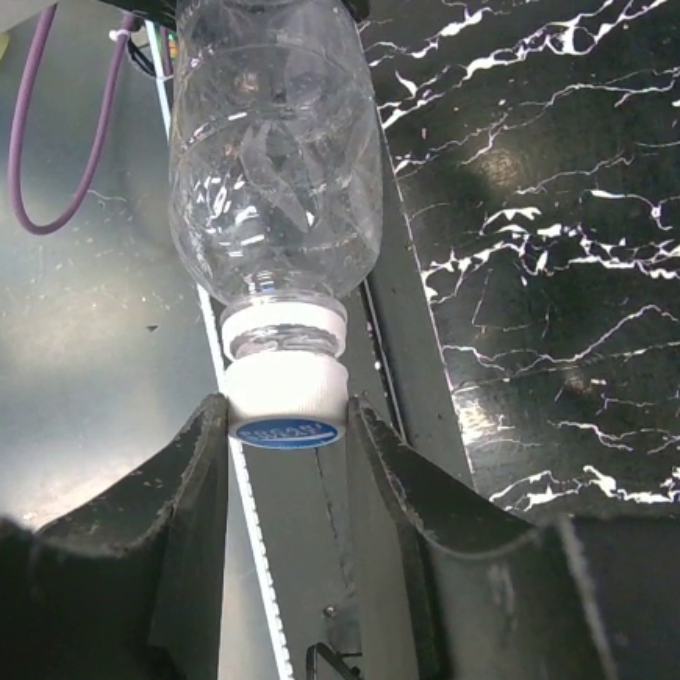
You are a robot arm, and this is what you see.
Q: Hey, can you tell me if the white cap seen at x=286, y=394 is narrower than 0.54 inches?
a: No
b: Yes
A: a
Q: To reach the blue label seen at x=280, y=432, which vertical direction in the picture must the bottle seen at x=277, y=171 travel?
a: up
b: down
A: b
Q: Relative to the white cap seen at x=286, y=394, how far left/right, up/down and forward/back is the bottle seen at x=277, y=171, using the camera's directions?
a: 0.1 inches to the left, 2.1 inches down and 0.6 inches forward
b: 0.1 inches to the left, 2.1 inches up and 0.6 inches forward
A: b
